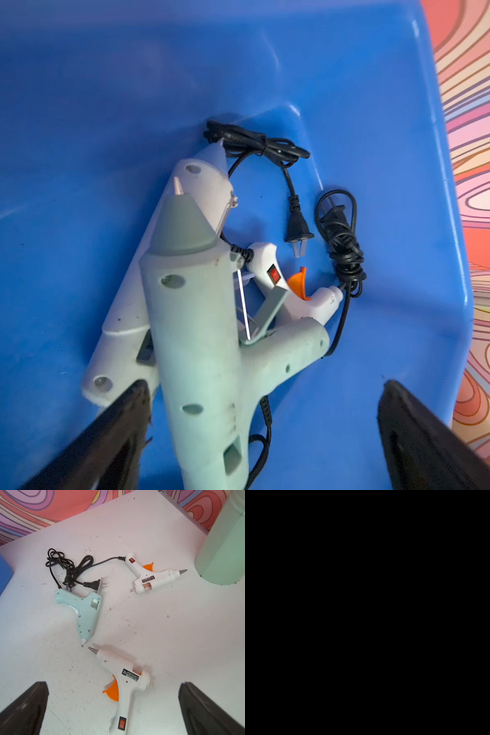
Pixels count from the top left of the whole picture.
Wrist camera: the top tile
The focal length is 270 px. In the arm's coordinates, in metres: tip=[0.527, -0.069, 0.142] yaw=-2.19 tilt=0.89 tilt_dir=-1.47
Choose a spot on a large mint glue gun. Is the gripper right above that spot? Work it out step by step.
Large mint glue gun: at (197, 339)
Where the gripper would land: (205, 365)
Gap right in the picture ≈ -0.005 m
Gap up in the picture ≈ 0.012 m
Picture right, in the arm's axes = (cos(yaw), sin(yaw)) = (cos(-2.19), sin(-2.19)) = (-0.580, -0.814)
Picture up, in the arm's axes = (-sin(yaw), cos(yaw)) = (0.814, -0.580)
Move = gap right × picture right + gap up × picture up = -0.005 × (-0.580, -0.814) + 0.012 × (0.814, -0.580) = (0.013, -0.003) m
New position = tip + move = (0.527, -0.069) + (0.013, -0.003) = (0.540, -0.072) m
Length of the move = √(0.013² + (-0.003)²) = 0.013 m
Lined up (within 0.02 m)? 0.013 < 0.02, so yes
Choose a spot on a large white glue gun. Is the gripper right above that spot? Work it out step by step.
Large white glue gun: at (124, 314)
Where the gripper would land: (205, 365)
Gap right in the picture ≈ -0.021 m
Gap up in the picture ≈ 0.017 m
Picture right, in the arm's axes = (cos(yaw), sin(yaw)) = (cos(-2.19), sin(-2.19)) = (-0.580, -0.814)
Picture up, in the arm's axes = (-sin(yaw), cos(yaw)) = (0.814, -0.580)
Move = gap right × picture right + gap up × picture up = -0.021 × (-0.580, -0.814) + 0.017 × (0.814, -0.580) = (0.026, 0.007) m
New position = tip + move = (0.527, -0.069) + (0.026, 0.007) = (0.553, -0.062) m
Length of the move = √(0.026² + 0.007²) = 0.027 m
Lined up (within 0.02 m)? 0.027 ≥ 0.02, so no
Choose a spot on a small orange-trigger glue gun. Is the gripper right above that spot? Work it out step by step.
Small orange-trigger glue gun: at (269, 271)
Where the gripper would land: (205, 365)
Gap right in the picture ≈ 0.095 m
Gap up in the picture ≈ 0.036 m
Picture right, in the arm's axes = (cos(yaw), sin(yaw)) = (cos(-2.19), sin(-2.19)) = (-0.580, -0.814)
Picture up, in the arm's axes = (-sin(yaw), cos(yaw)) = (0.814, -0.580)
Move = gap right × picture right + gap up × picture up = 0.095 × (-0.580, -0.814) + 0.036 × (0.814, -0.580) = (-0.026, -0.098) m
New position = tip + move = (0.527, -0.069) + (-0.026, -0.098) = (0.501, -0.167) m
Length of the move = √((-0.026)² + (-0.098)²) = 0.101 m
Lined up (within 0.02 m)? 0.101 ≥ 0.02, so no
